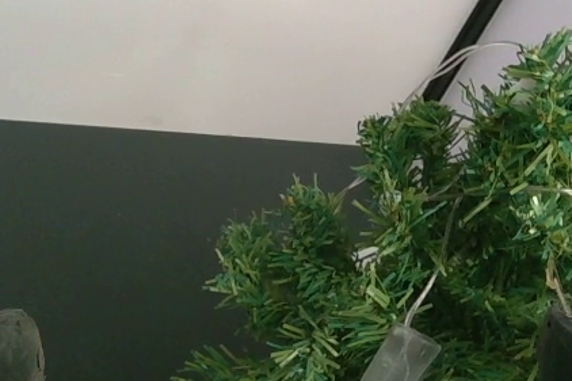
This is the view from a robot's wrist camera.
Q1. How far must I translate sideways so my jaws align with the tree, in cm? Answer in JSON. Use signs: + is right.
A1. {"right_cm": 8.9}

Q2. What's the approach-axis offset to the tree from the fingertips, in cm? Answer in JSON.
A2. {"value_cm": 13.5}

